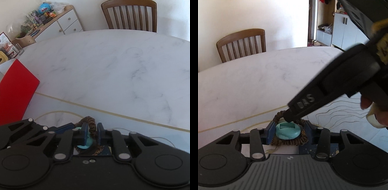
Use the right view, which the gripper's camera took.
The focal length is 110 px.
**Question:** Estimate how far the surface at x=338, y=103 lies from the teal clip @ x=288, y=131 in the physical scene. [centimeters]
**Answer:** 13.9

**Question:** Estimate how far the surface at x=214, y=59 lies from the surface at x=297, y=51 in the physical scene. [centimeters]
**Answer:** 92.3

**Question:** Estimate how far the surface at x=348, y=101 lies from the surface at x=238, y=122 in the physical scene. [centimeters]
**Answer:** 23.9

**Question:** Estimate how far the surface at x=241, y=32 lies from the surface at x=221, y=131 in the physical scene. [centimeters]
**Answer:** 91.3

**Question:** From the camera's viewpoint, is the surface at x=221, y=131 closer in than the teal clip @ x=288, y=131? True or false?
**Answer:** false

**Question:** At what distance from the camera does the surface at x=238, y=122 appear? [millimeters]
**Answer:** 189

